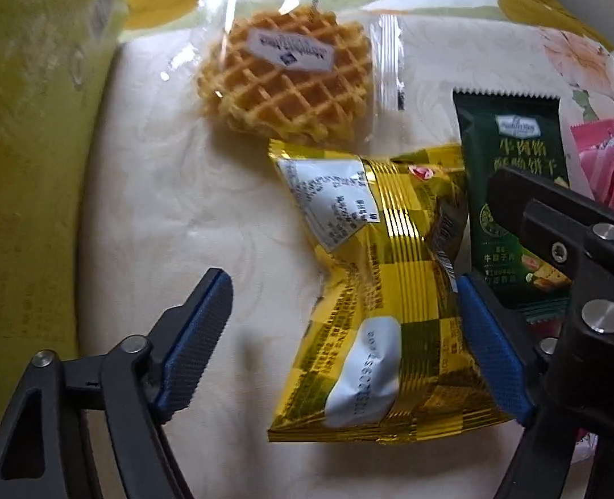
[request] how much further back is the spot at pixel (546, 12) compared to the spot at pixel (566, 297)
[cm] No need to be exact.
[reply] 27
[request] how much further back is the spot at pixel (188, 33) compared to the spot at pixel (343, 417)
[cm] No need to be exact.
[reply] 8
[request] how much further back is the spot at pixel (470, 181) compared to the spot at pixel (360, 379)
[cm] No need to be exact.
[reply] 3
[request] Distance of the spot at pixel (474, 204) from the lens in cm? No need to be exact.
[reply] 12
